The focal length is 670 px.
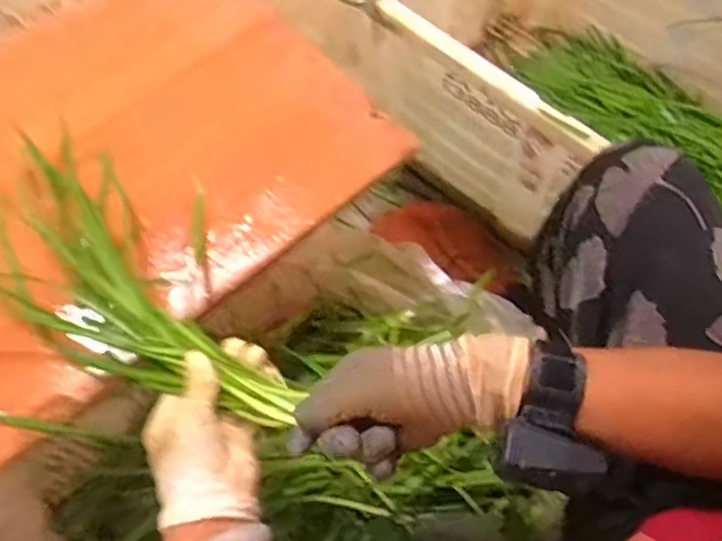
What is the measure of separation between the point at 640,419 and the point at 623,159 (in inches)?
8.43

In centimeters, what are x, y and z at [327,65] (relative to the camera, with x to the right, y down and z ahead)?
(-3.4, -21.4, 69.0)

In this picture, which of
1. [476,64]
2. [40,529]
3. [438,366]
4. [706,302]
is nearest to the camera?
[438,366]

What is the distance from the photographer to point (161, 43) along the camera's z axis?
70.6 cm

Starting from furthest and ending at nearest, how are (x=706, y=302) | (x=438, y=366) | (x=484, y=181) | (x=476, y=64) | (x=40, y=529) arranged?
(x=484, y=181) → (x=476, y=64) → (x=40, y=529) → (x=706, y=302) → (x=438, y=366)

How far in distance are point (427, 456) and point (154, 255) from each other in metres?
0.310

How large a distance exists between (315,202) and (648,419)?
1.132 feet

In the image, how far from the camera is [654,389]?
15.64 inches

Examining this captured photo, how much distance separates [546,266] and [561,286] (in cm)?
6.4

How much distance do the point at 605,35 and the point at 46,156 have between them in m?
0.922

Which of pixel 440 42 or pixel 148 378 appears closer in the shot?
pixel 148 378

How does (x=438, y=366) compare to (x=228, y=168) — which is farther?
(x=228, y=168)

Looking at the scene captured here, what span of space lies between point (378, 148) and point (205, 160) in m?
0.166

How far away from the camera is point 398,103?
0.893 meters

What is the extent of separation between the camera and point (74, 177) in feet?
2.092

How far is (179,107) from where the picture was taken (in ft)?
2.217

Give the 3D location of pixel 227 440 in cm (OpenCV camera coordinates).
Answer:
(-9.1, 11.7, 47.1)

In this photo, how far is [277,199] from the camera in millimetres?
624

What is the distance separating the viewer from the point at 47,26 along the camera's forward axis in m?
0.714

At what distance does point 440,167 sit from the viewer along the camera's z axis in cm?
96.1

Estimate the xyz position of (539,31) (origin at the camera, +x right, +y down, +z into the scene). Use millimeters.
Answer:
(327, -436, 1187)

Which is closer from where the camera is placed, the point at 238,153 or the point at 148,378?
the point at 148,378

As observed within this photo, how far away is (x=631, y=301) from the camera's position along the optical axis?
19.62 inches
